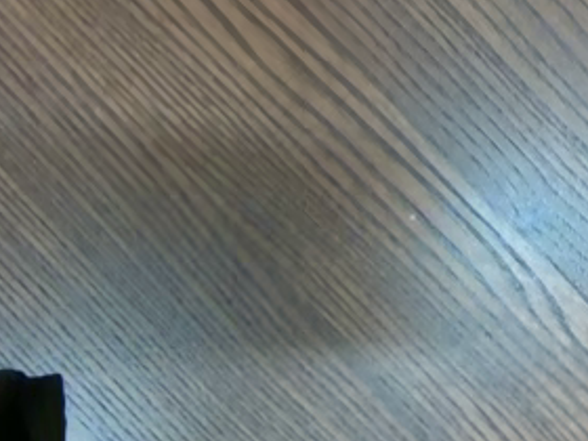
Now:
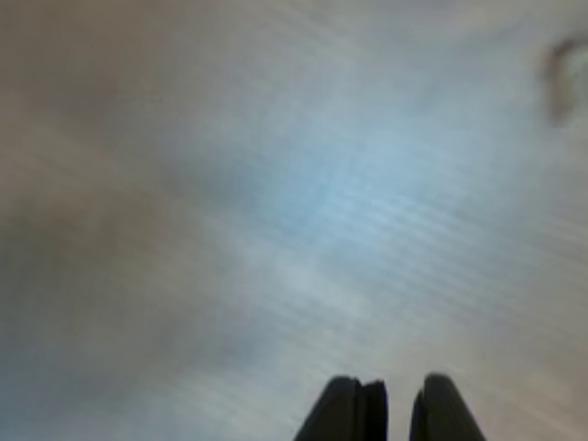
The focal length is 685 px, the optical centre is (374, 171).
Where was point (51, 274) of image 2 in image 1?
[367, 253]
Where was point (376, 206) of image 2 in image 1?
out of view
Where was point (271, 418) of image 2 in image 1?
out of view
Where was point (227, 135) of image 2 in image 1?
[559, 169]
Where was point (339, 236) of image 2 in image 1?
out of view
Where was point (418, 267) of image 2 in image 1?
out of view
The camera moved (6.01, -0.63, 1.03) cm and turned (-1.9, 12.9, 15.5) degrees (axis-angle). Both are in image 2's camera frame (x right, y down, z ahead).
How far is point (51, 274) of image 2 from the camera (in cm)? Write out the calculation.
In image 1: (367, 253)
Lens distortion: small
Without the rotation = (367, 253) rotated by (1.9, -12.9, -15.5) degrees = (232, 252)
Shift in x = 232 − 51 = 181 px
Pixels from centre = 232 − 374 = -142 px
Depth = (focal length × move right − pixels from centre × move ahead) / shift = (685 × 6.01 − (-142) × 1.03) / 181 = (4116.85 − (-146.26)) / 181 = 4263.11 / 181 = 23.6 cm
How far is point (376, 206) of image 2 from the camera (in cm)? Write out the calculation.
In image 1: out of view, so can't triangulate
Depth ≈ 26.3 cm
